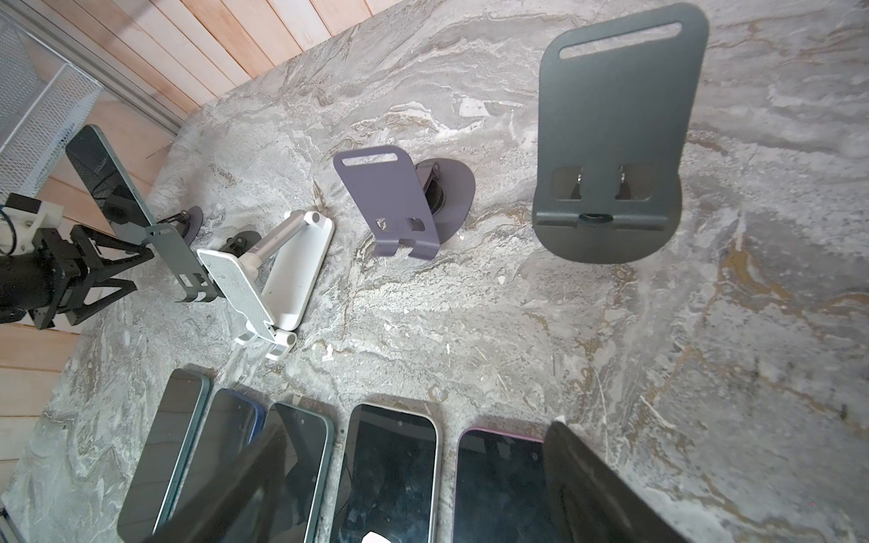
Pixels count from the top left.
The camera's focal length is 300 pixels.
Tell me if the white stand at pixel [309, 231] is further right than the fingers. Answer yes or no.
No.
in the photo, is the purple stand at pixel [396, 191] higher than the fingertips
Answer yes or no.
Yes.
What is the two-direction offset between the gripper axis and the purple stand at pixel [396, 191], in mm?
Left by 9 millimeters and up by 38 millimeters.
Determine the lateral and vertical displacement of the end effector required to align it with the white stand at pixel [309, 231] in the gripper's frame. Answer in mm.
Left by 104 millimeters and down by 24 millimeters.
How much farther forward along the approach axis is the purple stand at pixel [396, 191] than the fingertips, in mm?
139 millimeters.
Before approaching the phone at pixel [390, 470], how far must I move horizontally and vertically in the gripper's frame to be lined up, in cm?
Left by 1.2 centimeters and down by 10.8 centimeters.
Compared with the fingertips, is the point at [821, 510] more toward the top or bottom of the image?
Bottom.
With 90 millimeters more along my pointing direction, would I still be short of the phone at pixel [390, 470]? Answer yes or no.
No.
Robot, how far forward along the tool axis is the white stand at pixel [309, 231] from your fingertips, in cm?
23.6 centimeters.
